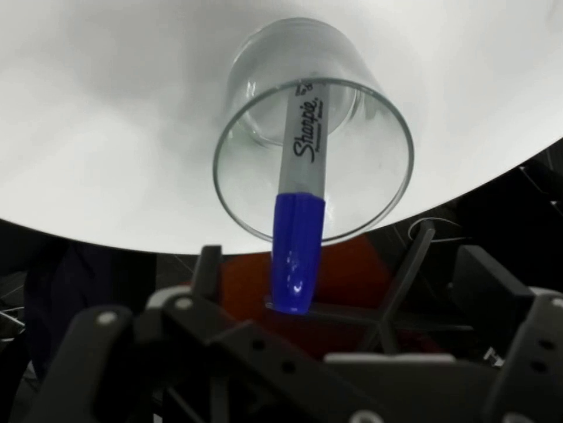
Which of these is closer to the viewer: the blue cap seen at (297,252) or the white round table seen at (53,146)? blue cap
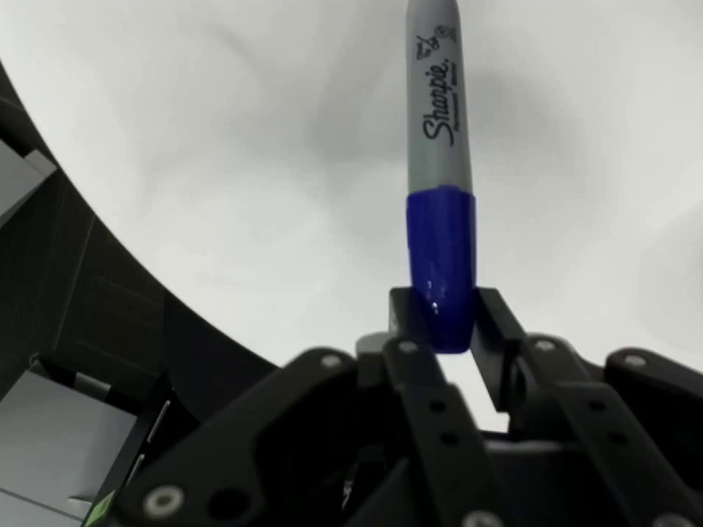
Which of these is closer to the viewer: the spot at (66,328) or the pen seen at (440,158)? pen seen at (440,158)
